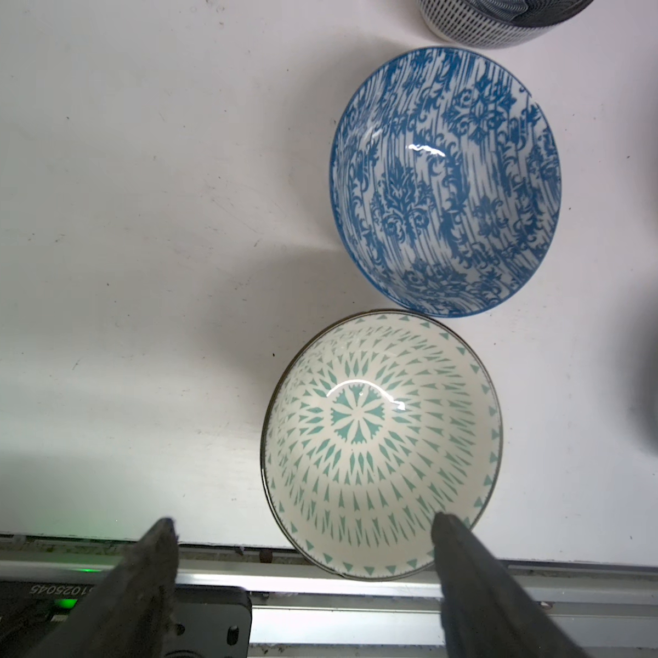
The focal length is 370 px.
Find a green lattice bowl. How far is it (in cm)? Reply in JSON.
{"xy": [384, 428], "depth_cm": 22.5}
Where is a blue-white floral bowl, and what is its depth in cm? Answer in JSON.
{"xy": [446, 172], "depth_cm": 21.7}
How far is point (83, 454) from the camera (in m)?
0.203
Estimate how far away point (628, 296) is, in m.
0.256
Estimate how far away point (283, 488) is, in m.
0.173
